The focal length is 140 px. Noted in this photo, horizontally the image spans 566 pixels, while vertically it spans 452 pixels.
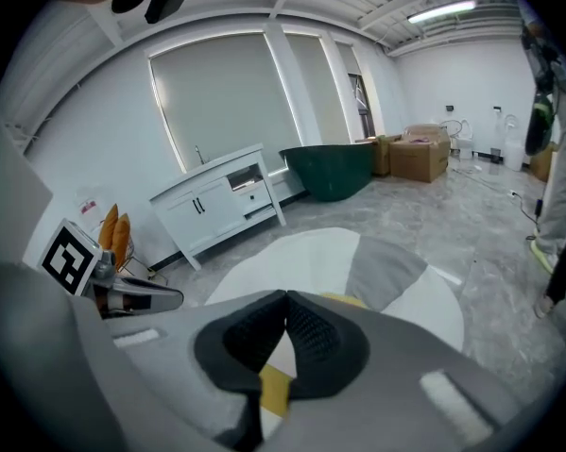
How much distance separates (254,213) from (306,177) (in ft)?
2.004

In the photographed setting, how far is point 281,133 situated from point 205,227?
4.478 feet

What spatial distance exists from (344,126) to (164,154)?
2.364m

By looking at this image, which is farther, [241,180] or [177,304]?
[241,180]

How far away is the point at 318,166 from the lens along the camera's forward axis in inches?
46.64

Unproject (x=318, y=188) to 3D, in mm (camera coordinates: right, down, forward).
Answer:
(358, -377, 1381)

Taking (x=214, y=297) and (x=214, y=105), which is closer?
(x=214, y=297)

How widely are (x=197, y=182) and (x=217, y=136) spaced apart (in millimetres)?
736

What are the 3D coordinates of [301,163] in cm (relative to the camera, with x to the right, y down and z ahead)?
(16.8, -55.9, 121.6)

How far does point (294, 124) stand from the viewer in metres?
1.568

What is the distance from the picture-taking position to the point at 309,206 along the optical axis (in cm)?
154.1

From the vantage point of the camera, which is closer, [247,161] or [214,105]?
[247,161]

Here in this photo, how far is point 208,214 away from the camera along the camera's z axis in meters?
1.056

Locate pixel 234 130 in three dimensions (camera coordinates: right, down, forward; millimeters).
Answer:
(-531, -1038, 1354)

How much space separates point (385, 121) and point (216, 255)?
3291mm

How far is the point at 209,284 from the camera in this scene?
970 mm

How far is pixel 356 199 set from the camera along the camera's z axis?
1.330 meters

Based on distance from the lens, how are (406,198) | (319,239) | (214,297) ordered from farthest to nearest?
(406,198), (319,239), (214,297)

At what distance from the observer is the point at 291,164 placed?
4.243 ft

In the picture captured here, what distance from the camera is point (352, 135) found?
1.875m

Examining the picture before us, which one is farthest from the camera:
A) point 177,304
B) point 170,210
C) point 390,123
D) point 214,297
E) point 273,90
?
point 390,123

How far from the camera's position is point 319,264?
21.74 inches

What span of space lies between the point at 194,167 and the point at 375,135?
297.8 centimetres
